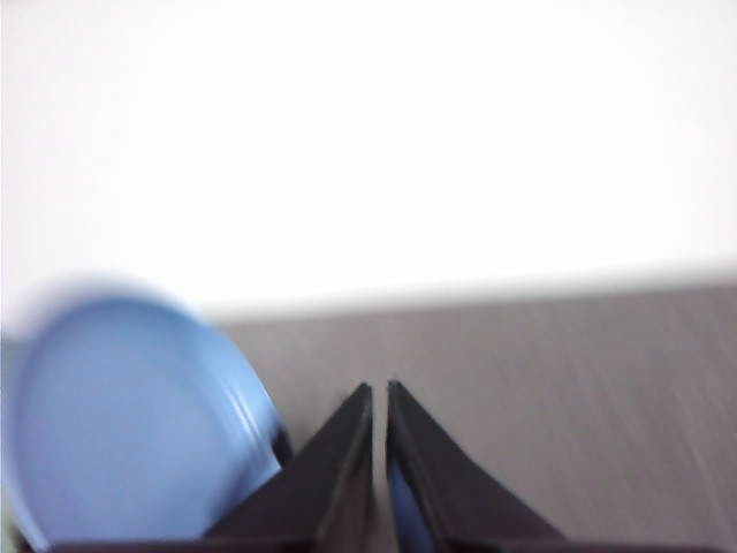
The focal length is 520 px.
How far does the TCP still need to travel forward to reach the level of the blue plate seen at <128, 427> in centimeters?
15.0
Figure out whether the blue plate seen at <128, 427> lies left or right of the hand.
left
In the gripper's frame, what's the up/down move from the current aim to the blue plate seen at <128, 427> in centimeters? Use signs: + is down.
12.3
